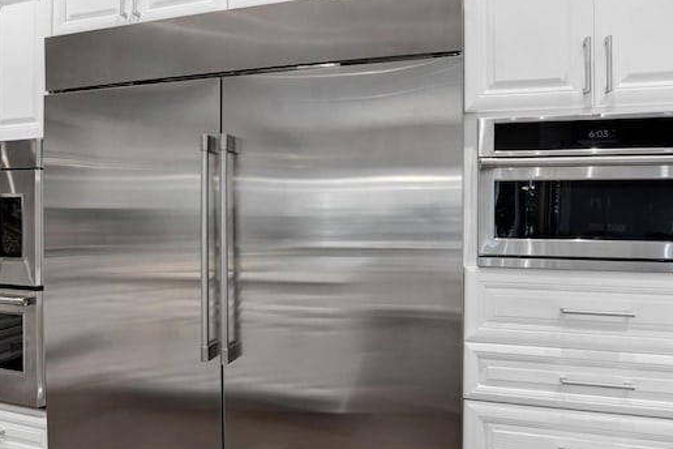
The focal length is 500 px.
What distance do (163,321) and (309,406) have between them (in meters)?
0.59

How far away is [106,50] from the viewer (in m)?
1.82

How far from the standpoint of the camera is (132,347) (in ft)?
5.86

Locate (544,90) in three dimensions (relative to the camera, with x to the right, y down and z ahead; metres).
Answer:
(0.60, -0.39, 1.45)

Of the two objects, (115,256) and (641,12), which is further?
(115,256)

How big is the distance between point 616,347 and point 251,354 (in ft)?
3.59

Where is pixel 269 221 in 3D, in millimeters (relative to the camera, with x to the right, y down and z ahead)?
(-217, -11, 1604)

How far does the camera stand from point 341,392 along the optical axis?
5.14 feet

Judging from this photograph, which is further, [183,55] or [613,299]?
[183,55]

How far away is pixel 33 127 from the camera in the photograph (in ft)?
6.61

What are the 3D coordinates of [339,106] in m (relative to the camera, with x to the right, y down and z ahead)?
(0.01, -0.37, 1.54)

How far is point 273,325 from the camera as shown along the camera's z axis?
1617mm

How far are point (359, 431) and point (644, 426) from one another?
2.62 ft

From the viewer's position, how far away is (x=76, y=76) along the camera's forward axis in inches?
73.4

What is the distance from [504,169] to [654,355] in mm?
649

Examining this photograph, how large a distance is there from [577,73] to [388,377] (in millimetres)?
1045

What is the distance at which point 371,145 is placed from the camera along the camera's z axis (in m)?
1.51

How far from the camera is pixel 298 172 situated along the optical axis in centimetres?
158

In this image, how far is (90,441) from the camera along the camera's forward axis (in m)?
1.87

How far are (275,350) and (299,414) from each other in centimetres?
22

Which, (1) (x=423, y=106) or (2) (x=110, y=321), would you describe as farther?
(2) (x=110, y=321)
